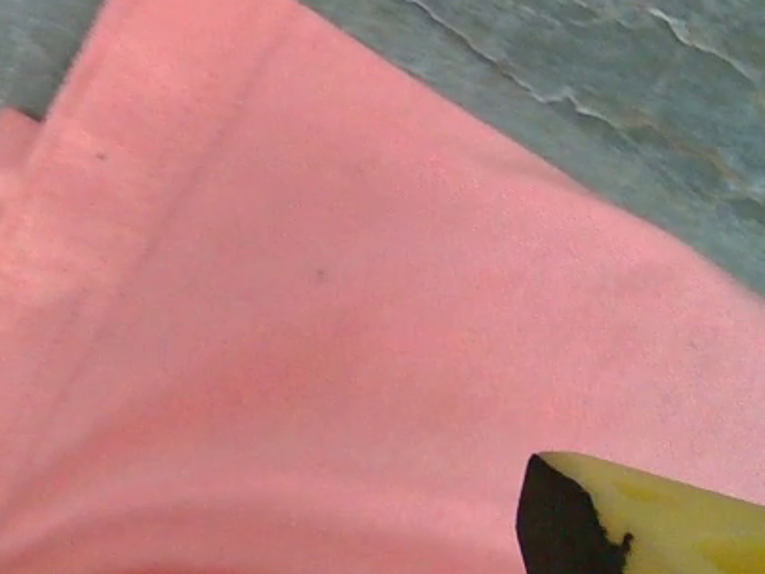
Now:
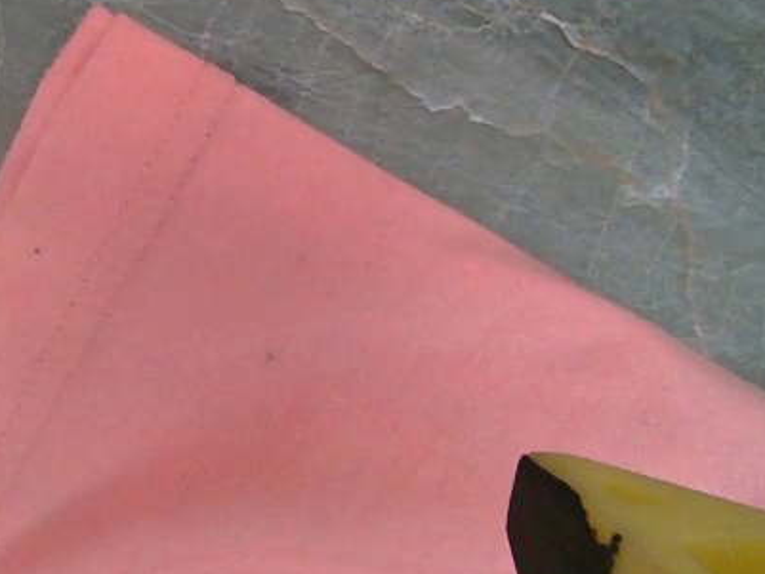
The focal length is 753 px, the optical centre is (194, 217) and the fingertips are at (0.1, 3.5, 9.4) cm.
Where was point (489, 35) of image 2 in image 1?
[599, 29]
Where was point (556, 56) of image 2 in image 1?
[664, 51]
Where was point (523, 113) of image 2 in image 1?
[630, 106]
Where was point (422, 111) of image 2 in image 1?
[530, 101]
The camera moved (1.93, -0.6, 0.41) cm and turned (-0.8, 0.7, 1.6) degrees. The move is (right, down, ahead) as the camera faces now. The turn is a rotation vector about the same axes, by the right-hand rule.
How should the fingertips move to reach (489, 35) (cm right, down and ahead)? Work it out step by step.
In image 1: (599, 29)
Lens distortion: small
With the camera's turn undone = (599, 29) rotated by (0.8, -0.7, -1.6) degrees = (583, 8)
Shift in x = 583 − 489 = 94 px
Pixels from centre = 583 − 194 = 389 px
Depth = (focal length × move right − pixels from centre × move ahead) / shift = (753 × 1.93 − 389 × 0.41) / 94 = (1453.29 − 159.49) / 94 = 1293.8 / 94 = 13.8 cm
Right of the camera = (x − centre x) × depth / focal length = (489 − 194) × 13.8 / 753 = 5.4 cm
Down from the camera = (y − centre y) × depth / focal length = (35 − 217) × 13.8 / 753 = -3.3 cm
From the fingertips = (right, down, depth) − fingertips = (5.4, -3.3, 13.8) − (0.1, 3.5, 9.4) = (5.3, -6.8, 4.4) cm
Between the fingers? no
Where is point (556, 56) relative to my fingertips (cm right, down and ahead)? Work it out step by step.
In image 1: (664, 51)
Lens distortion: small
With the camera's turn undone = (664, 51) rotated by (0.8, -0.7, -1.6) degrees = (648, 28)
Shift in x = 648 − 556 = 92 px
Pixels from centre = 648 − 194 = 454 px
Depth = (focal length × move right − pixels from centre × move ahead) / shift = (753 × 1.93 − 454 × 0.41) / 92 = (1453.29 − 186.14) / 92 = 1267.15 / 92 = 13.8 cm
Right of the camera = (x − centre x) × depth / focal length = (556 − 194) × 13.8 / 753 = 6.6 cm
Down from the camera = (y − centre y) × depth / focal length = (56 − 217) × 13.8 / 753 = -3.0 cm
From the fingertips = (right, down, depth) − fingertips = (6.6, -3.0, 13.8) − (0.1, 3.5, 9.4) = (6.5, -6.5, 4.4) cm
Between the fingers? no
